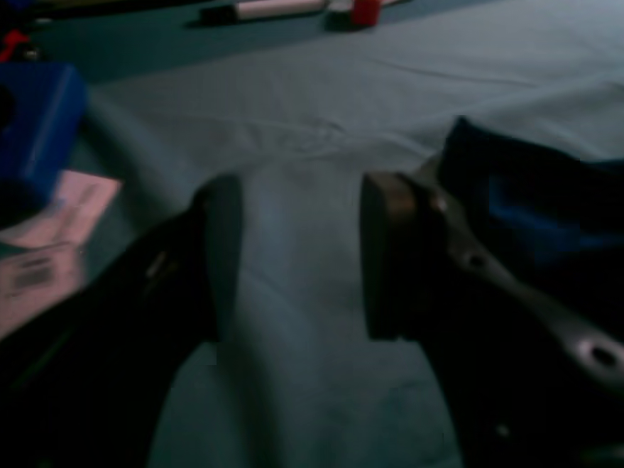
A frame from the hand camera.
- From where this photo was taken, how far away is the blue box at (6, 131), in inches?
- 10.9 inches
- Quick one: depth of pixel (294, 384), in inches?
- 8.9 inches
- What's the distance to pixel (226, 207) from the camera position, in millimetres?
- 105 millimetres
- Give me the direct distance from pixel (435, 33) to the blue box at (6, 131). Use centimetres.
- 41.3 centimetres
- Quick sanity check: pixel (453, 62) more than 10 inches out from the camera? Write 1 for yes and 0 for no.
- 1
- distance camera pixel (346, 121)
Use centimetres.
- 34.9 centimetres
